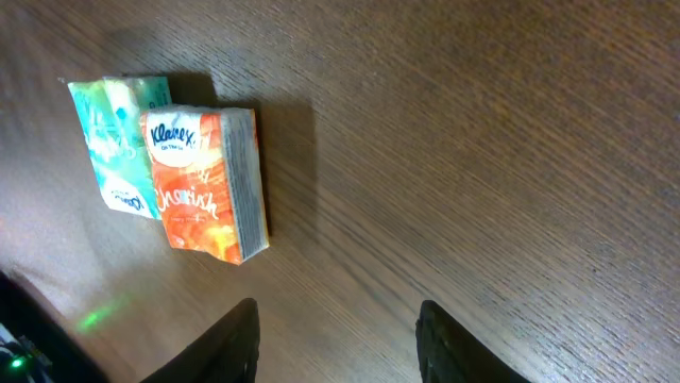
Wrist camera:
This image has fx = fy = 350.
How far must the end effector move forward until its tips are level with the orange pack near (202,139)? Answer: The along-axis distance from the fingertips to the orange pack works out to 7.7 centimetres.
The gripper should point straight at the orange pack. How far must it move in each in-plane direction? Answer: In its own frame, the gripper should go toward the orange pack by 6.1 centimetres left and 2.8 centimetres up.
